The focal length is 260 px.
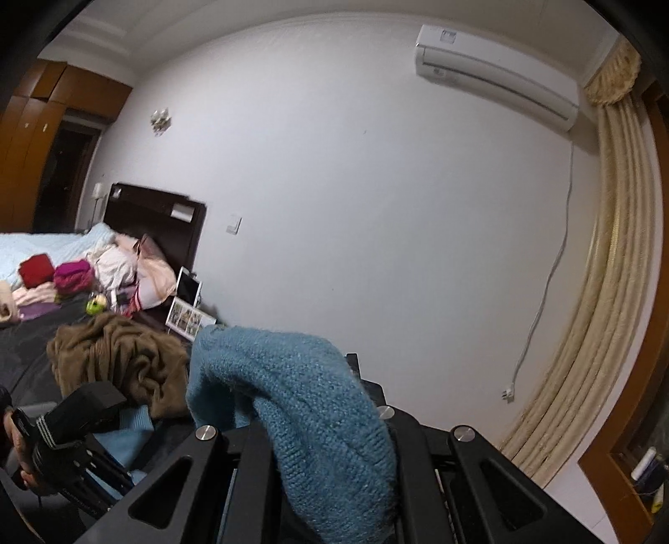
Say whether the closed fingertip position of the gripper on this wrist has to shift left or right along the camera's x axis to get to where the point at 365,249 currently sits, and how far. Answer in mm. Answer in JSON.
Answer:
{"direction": "right", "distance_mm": 126}

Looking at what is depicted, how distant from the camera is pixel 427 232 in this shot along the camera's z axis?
0.982m

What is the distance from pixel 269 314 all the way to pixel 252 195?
24.10 inches

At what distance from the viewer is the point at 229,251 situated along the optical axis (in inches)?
50.11

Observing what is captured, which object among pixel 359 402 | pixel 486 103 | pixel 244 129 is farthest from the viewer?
pixel 244 129

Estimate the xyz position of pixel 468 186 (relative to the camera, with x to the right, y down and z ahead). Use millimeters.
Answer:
(555, -440, 908)

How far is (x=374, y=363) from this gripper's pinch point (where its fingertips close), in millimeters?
1026

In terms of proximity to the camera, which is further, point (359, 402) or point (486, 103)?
point (486, 103)

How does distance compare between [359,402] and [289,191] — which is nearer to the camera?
[359,402]

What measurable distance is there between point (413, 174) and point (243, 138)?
96.5 centimetres

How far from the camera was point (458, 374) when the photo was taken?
39.06 inches

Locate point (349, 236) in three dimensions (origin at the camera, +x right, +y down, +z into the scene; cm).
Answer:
(6.2, -23.5, 108.1)

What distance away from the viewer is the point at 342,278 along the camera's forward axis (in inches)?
43.59

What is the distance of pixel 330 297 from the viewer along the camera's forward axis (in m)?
1.132

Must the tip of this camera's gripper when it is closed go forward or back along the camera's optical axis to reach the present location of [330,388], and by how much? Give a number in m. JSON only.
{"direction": "back", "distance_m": 0.058}

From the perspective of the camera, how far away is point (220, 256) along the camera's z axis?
1292mm

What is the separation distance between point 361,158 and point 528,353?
1.147m

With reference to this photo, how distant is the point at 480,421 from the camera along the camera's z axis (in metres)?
0.973

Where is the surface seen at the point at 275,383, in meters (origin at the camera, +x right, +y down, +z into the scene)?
(-0.019, 0.028, 0.075)

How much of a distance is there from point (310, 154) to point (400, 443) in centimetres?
125.7

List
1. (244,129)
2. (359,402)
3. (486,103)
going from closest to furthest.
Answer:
(359,402) → (486,103) → (244,129)

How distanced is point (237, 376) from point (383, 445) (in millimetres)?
53

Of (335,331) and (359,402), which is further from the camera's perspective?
(335,331)

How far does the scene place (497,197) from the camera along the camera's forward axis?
872 mm

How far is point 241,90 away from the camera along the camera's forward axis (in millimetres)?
1218

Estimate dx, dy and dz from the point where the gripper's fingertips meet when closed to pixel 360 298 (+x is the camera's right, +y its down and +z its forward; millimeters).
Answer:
(105, -7, 964)

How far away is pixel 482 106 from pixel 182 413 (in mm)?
1567
